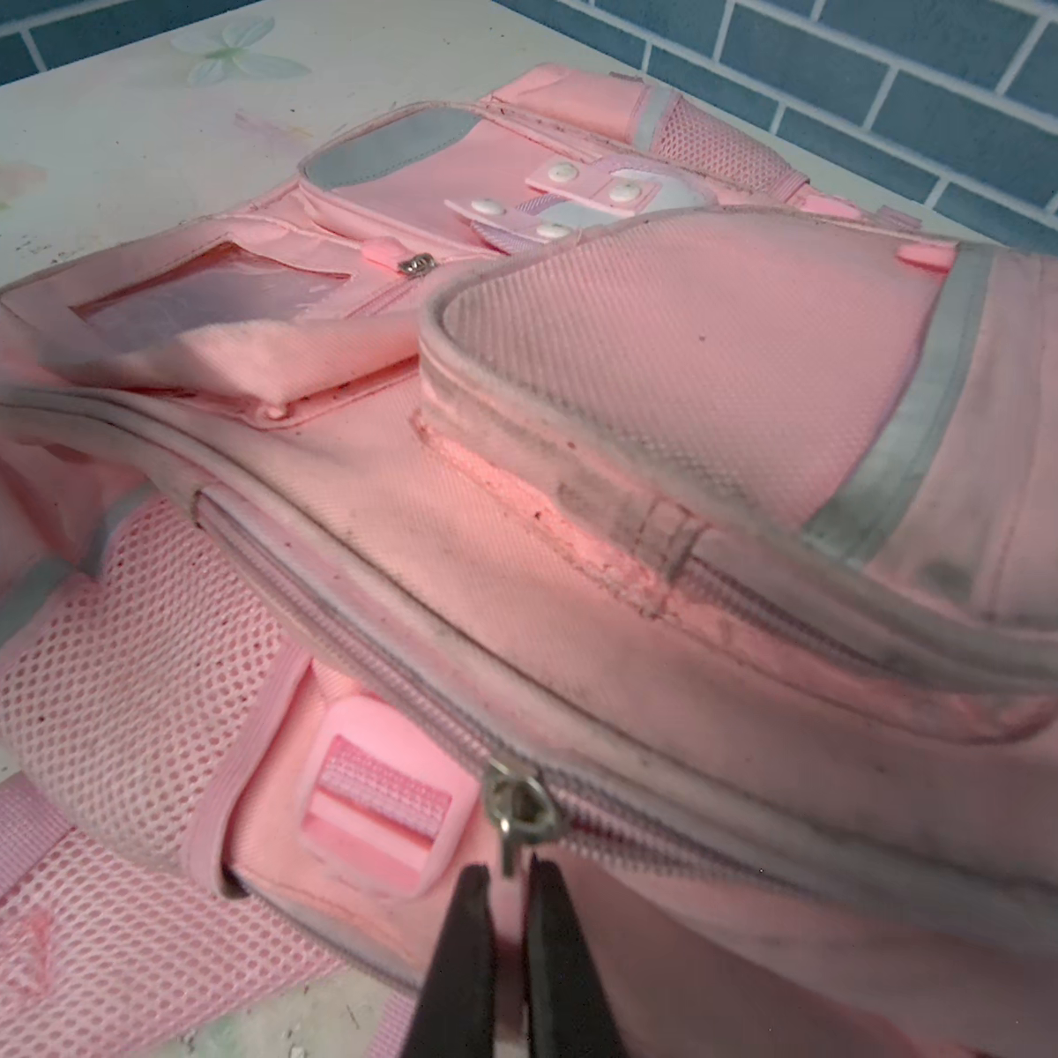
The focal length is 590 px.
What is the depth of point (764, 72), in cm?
44.1
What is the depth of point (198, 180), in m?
0.370
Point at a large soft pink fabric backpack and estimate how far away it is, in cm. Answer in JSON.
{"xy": [960, 446], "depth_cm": 11.7}
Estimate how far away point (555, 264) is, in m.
0.154
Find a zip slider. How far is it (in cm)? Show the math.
Location: (525, 817)
Edge pixels: (491, 821), (557, 804)
Size in the image = √((557 − 491)² + (821 − 804)²) = 68 px
Physical size ≈ 1.0 cm
Depth = focal length × physical size / size in the image = 590 × 1.0 / 68 = 8.7 cm
